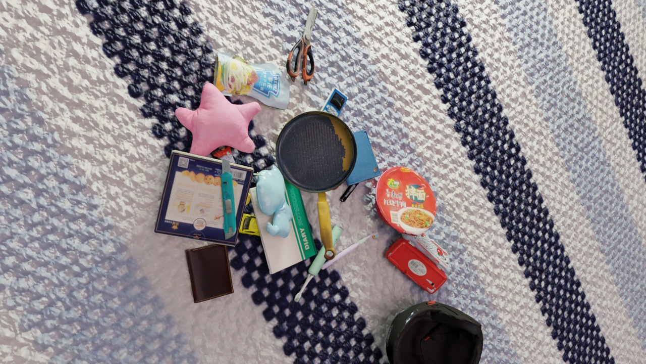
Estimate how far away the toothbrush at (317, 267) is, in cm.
118.1
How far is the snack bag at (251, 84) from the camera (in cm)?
112.5
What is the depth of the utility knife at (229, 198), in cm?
100.9
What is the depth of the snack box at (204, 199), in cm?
102.2
